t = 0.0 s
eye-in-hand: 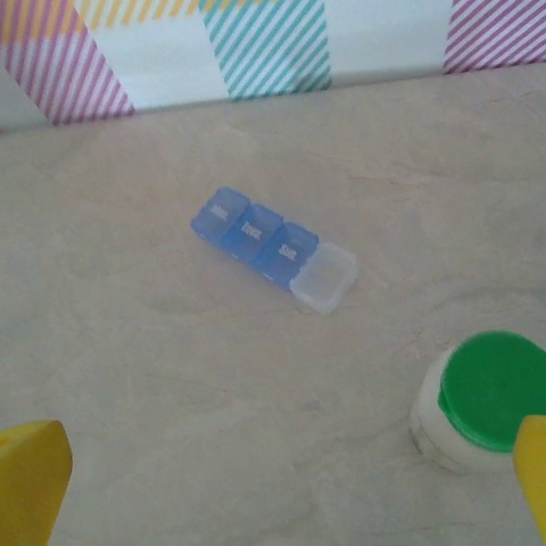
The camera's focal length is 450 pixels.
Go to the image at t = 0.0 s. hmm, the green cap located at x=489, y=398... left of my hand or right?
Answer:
right
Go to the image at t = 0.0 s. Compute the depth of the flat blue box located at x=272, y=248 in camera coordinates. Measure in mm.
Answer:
288 mm
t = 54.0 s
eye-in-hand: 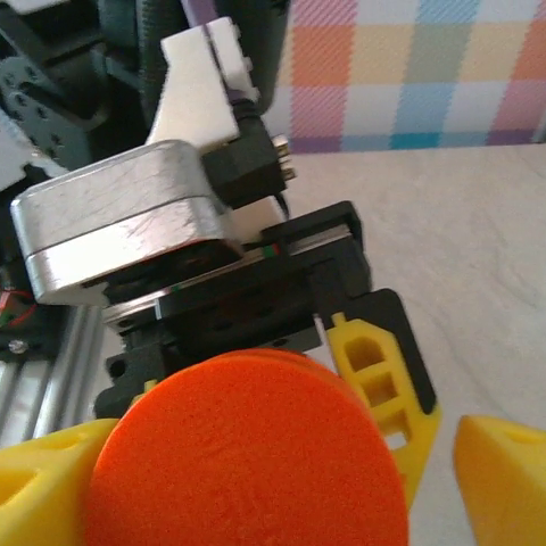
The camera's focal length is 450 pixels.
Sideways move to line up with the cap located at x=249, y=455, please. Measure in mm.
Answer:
left by 6 mm
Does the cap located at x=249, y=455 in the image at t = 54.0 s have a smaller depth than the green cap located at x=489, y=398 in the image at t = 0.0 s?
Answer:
yes
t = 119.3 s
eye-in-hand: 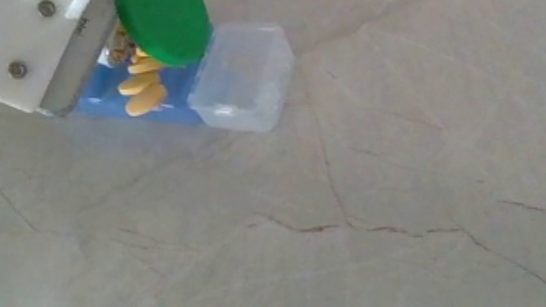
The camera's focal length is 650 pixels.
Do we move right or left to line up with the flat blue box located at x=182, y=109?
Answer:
left
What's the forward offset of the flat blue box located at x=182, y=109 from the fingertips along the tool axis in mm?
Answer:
142 mm
